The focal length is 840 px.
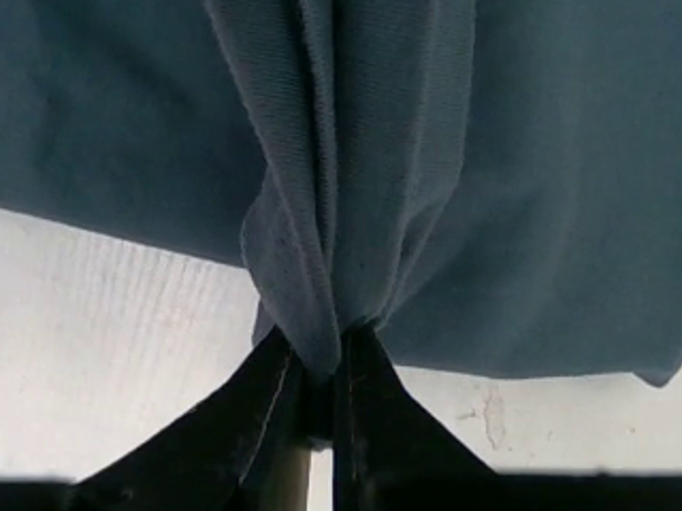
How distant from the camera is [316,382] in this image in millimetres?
130

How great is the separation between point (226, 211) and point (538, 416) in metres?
0.116

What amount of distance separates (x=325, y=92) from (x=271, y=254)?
2.9 centimetres

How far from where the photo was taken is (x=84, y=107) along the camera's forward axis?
20.0 cm

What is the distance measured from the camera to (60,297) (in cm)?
22.9

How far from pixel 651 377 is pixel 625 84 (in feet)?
0.282

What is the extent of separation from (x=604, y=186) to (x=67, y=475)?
174 mm

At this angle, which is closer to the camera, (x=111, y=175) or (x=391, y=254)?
(x=391, y=254)

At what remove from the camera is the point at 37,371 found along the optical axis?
236 mm

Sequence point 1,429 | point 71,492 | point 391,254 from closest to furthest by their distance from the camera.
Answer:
point 71,492, point 391,254, point 1,429

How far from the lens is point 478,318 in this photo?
21.4 centimetres

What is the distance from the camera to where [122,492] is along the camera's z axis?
7.4cm

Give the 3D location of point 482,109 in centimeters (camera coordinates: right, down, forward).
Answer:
(3.3, -3.4, 19.4)

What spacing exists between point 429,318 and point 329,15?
0.353 feet

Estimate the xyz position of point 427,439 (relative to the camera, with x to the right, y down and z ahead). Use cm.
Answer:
(0.9, 2.0, 9.2)

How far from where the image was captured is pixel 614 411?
0.256 meters

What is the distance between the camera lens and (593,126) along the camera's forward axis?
0.669 ft

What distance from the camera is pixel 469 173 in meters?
0.198

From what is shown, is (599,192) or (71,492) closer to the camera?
(71,492)

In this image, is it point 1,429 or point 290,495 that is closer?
point 290,495

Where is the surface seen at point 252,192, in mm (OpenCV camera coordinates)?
(-22, -16, 209)

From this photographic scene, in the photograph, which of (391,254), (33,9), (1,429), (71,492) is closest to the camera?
(71,492)

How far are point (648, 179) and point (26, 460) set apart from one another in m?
0.192
